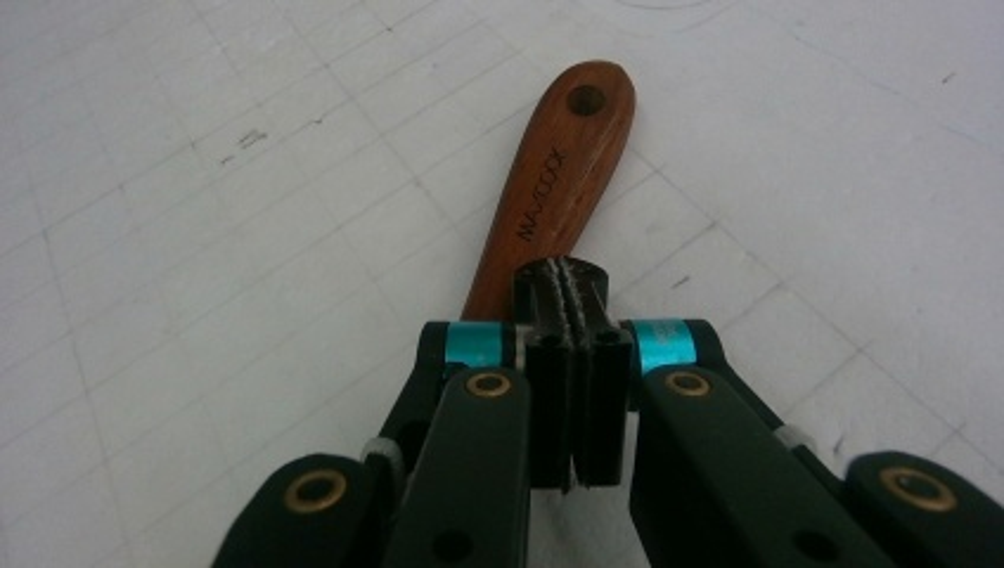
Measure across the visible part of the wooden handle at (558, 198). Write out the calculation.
Actual size ≈ 1.9 cm
Opposite edges: (508, 179), (590, 211)
Size in pixels = √((590 − 508)² + (211 − 179)²) = 88 px
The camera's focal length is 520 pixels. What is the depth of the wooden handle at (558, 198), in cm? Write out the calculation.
Distance = focal length × actual size ÷ size in pixels = 520 × 1.9 ÷ 88 = 11.2 cm
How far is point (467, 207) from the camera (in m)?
0.129
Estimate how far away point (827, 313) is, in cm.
10.4
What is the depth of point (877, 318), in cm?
10.2
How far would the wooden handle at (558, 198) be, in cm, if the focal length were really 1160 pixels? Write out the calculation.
Distance = focal length × actual size ÷ size in pixels = 1160 × 1.9 ÷ 88 = 25.0 cm
